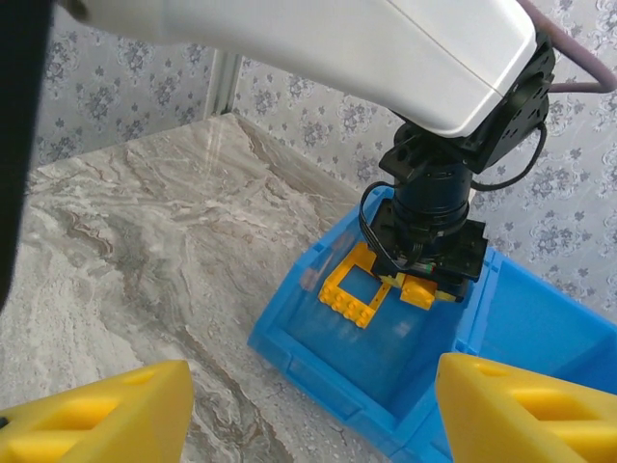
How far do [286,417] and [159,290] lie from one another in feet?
0.57

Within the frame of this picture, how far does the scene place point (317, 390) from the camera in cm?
31.8

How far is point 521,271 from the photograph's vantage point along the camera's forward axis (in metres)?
0.41

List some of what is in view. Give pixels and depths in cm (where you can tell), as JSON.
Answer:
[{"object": "frame lego", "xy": [356, 290]}, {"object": "held lego", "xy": [416, 292], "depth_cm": 35.6}]

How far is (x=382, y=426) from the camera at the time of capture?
29.3 cm

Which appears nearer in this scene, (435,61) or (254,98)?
(435,61)

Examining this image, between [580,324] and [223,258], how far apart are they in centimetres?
40.0

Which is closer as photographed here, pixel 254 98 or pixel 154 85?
pixel 154 85

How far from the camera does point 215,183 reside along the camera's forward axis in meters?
0.53

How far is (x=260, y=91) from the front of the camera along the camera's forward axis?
0.68 metres

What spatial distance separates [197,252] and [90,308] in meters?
0.12

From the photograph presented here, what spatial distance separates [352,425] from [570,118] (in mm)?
444

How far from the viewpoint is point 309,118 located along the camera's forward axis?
65.3cm

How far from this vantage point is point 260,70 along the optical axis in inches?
26.22

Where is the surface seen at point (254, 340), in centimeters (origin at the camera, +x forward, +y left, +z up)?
(33.2, 4.9, -9.6)

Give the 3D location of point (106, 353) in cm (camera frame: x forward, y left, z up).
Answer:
(31.8, 17.3, -10.4)

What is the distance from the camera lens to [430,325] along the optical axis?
41.5 cm

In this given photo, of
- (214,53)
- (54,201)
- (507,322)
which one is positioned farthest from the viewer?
(214,53)
